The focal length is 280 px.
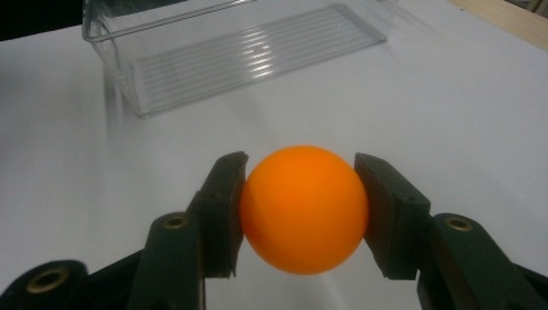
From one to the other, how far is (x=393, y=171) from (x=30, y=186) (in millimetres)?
246

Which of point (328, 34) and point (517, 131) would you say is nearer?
point (517, 131)

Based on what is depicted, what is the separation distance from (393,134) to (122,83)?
0.680 ft

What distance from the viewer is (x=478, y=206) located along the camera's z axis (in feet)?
0.567

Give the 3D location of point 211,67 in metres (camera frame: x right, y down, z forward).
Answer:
(-0.061, -0.085, 0.274)

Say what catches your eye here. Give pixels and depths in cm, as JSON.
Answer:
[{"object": "orange ping-pong ball", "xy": [304, 199], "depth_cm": 7.5}]

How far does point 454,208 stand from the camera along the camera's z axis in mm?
173

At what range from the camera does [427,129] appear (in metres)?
0.212

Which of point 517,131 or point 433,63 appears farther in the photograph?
point 433,63

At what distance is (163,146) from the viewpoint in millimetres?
219

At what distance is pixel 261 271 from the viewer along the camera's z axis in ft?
0.520

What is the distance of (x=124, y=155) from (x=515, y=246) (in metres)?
0.263

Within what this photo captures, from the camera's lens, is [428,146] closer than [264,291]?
No

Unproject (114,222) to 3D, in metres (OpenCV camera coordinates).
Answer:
(-0.104, 0.045, 0.183)

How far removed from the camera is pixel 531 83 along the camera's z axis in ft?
0.767

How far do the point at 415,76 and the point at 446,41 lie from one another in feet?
0.224

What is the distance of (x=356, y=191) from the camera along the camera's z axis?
0.081 m

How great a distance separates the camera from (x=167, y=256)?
56 mm
